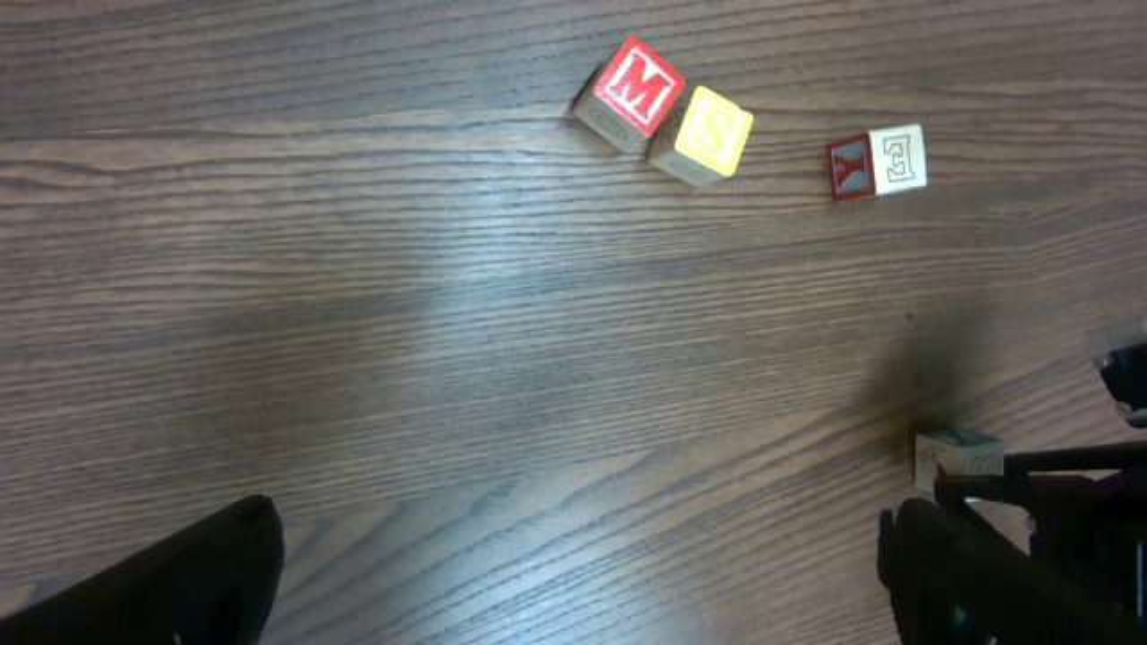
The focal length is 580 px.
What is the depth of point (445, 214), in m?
0.25
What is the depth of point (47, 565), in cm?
21.9
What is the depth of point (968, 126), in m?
0.32
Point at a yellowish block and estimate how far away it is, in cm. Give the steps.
Pixel: (703, 135)
Edge pixels: (683, 177), (723, 97)
Size in the image = sqrt((723 - 683)^2 + (177 - 97)^2) = 89 px
Real size ≈ 3.7 cm
Depth = focal length * real size / size in the image = 580 * 3.7 / 89 = 24.1 cm
